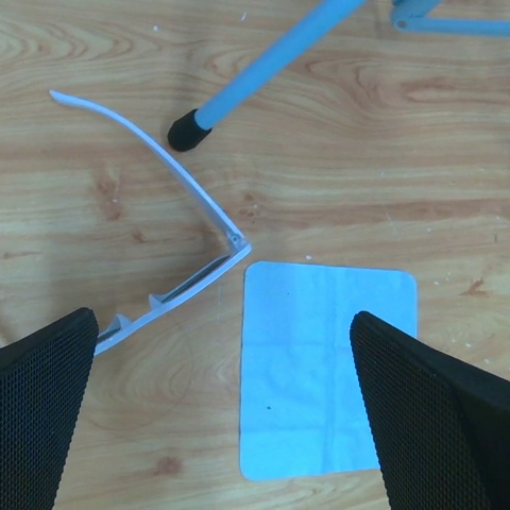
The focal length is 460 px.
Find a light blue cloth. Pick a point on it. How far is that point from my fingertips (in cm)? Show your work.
Where the fingertips would meet: at (220, 316), depth: about 14.9 cm
Light blue cloth: at (303, 419), depth: about 30.6 cm
Ahead = object depth - fingertip depth = 30.6 - 14.9 = 15.7 cm
Right of the fingertips: about 5.5 cm
Down from the fingertips: about 8.8 cm
Straight-line distance = sqrt(ahead^2 + right^2 + down^2) = sqrt(15.7^2 + 5.5^2 + 8.8^2) = 18.8 cm
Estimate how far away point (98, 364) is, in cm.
27.3
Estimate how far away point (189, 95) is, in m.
0.304
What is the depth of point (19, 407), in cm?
9.5
